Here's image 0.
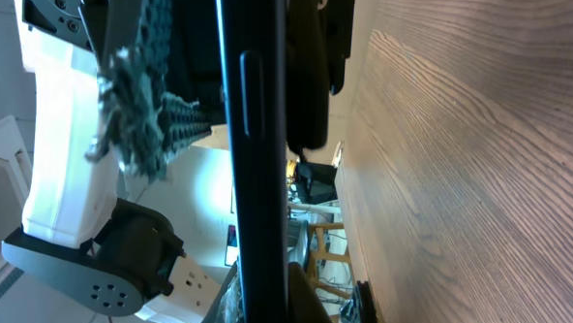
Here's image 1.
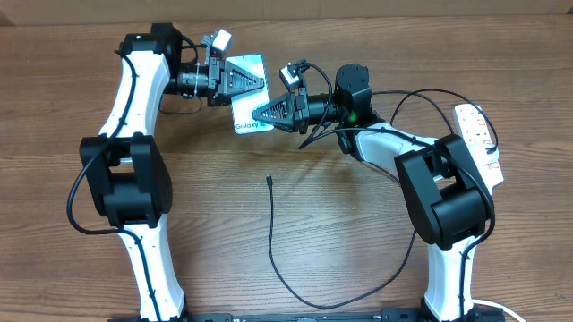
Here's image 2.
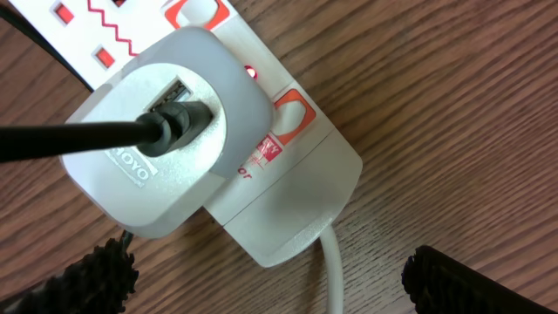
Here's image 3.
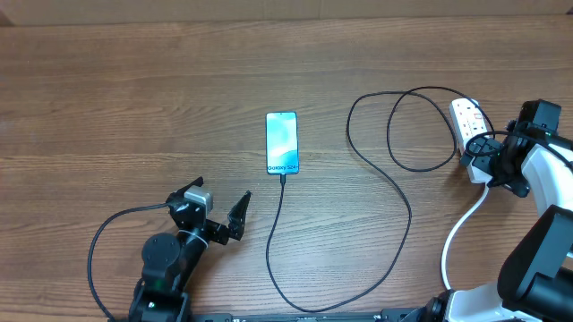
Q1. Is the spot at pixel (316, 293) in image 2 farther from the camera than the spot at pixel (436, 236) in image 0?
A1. nope

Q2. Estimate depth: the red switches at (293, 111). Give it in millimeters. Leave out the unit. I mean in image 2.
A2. 116

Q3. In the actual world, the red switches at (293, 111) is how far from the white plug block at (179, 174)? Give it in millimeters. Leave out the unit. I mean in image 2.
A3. 54

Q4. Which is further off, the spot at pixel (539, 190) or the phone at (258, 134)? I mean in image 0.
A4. spot at pixel (539, 190)

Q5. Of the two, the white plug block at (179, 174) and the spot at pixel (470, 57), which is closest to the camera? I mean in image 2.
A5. white plug block at (179, 174)

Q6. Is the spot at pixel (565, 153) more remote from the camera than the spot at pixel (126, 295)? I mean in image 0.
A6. nope

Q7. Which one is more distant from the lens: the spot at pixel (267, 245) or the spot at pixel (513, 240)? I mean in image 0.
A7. spot at pixel (513, 240)

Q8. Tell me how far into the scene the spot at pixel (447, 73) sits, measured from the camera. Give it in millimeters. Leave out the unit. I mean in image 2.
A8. 135

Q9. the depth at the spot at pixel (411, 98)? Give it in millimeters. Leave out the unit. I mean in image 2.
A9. 137

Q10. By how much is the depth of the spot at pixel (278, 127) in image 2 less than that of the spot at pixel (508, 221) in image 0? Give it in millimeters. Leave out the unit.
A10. 131

